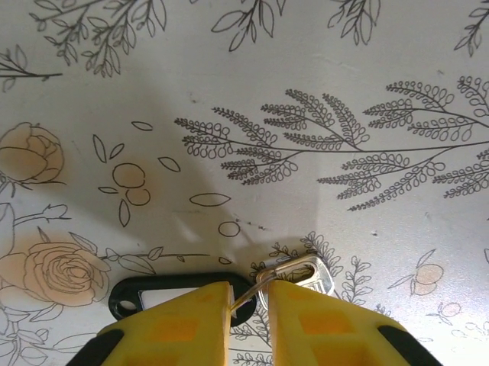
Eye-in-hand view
Prompt: How far ahead of the fingertips is the keys near <310, 274>, measured along the gripper's pointing direction?
Response: 0.5 cm.

Prompt: Give me the in-plane correction for aiming the gripper at the keys near <310, 274>.
Response: Right: 2.0 cm, then up: 0.4 cm.

Prompt: Should you shift left or right to be lined up with the black tag near <152, 293>?
Response: Left.

